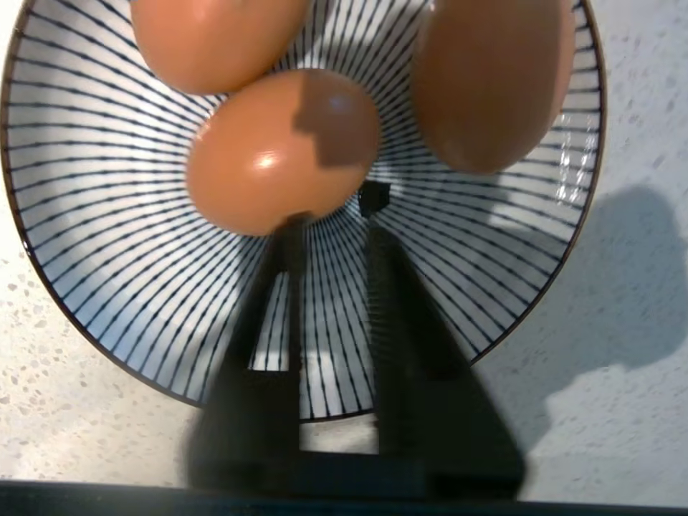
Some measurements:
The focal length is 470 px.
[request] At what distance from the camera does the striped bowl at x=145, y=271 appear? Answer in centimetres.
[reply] ~16.9 centimetres
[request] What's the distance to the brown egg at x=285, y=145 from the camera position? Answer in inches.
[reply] ~4.4 inches
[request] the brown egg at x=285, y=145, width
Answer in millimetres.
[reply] ~35 millimetres
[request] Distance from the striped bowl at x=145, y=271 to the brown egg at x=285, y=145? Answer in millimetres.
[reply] ~83 millimetres
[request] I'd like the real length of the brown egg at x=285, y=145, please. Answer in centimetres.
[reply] ~5.3 centimetres
